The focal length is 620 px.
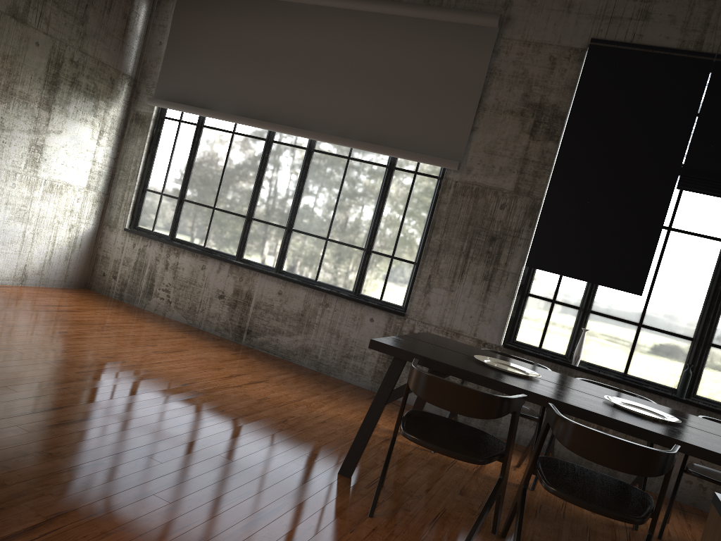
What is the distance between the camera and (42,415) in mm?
4080

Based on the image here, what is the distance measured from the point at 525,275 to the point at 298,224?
9.50 feet

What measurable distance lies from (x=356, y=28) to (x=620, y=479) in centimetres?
591

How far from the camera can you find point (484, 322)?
6.97 metres

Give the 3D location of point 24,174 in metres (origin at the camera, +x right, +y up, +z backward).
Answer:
(-4.07, 1.41, -7.55)

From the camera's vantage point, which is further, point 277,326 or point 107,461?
point 277,326

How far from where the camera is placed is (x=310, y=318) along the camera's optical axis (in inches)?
304

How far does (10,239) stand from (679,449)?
748cm

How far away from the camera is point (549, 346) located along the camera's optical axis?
682 centimetres

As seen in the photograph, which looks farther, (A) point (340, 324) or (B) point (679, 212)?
(A) point (340, 324)

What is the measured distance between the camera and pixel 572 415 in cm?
395

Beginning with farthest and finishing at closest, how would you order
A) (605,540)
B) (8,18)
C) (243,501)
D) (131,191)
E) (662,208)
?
(131,191) → (8,18) → (662,208) → (605,540) → (243,501)

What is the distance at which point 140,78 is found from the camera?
28.8 feet

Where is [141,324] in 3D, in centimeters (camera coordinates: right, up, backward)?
(-267, -41, -761)

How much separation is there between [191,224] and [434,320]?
3.64 m

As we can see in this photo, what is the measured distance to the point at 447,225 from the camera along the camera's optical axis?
7.15 m

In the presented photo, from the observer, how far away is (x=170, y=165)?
8.65m

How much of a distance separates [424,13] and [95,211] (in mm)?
5138

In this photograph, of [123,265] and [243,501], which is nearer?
[243,501]

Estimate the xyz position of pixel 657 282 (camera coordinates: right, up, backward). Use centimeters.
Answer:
(307, 9, -646)

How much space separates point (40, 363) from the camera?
5.11m

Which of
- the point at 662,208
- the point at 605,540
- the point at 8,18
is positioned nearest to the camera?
the point at 605,540

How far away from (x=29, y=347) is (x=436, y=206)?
4.41 meters
